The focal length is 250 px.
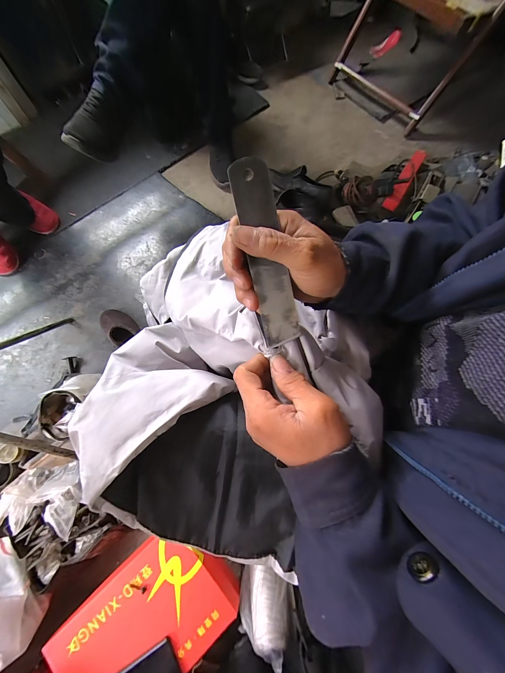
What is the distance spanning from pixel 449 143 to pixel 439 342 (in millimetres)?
1015

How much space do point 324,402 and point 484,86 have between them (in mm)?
1315

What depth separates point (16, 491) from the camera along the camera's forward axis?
0.51 m

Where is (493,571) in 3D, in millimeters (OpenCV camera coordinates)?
(127, 124, 134)

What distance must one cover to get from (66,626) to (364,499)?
65.6cm

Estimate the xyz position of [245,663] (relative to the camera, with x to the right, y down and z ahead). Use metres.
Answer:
(-0.012, 0.575, 0.447)

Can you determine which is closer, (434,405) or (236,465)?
(434,405)

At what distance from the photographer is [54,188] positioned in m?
0.86

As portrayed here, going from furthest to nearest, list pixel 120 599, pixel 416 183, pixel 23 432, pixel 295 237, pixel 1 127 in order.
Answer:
pixel 1 127 → pixel 416 183 → pixel 23 432 → pixel 120 599 → pixel 295 237

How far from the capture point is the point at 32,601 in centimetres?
49.5

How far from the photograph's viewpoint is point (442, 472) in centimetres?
17.3

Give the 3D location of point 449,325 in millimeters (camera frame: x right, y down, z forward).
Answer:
(184, -10, 238)

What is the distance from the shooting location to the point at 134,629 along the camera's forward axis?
0.47 meters

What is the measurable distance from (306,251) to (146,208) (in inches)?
34.05

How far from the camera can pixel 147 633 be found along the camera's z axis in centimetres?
46.4

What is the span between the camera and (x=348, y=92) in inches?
32.67

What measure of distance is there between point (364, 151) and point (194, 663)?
4.547 feet

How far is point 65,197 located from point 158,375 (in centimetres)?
90.9

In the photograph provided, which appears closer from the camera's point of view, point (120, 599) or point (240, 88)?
point (120, 599)

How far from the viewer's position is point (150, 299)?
1.243ft

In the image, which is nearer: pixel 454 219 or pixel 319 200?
pixel 454 219

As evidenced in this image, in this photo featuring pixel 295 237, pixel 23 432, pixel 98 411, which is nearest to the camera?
pixel 295 237

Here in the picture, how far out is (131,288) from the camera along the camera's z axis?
804mm
